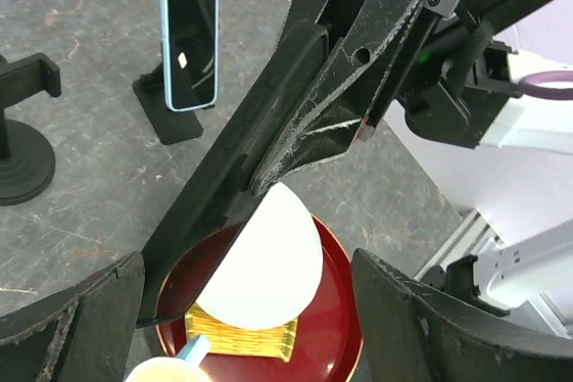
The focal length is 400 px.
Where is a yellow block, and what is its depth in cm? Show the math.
Location: (235, 332)
Opposite edges: (184, 325), (294, 342)
Size in pixels = sqrt((294 - 184)^2 + (342 - 325)^2) = 111 px
True size: about 13.8 cm
Distance from the camera = focal length * true size / size in pixels = 400 * 13.8 / 111 = 49.7 cm
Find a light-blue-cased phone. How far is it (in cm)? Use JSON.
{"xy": [189, 46], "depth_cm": 50.1}
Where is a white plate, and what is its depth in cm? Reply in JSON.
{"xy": [272, 254], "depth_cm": 52.9}
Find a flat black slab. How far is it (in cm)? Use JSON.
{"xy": [220, 204], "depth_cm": 17.0}
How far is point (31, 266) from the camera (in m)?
0.44
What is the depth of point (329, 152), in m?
0.23
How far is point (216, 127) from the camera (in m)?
0.63
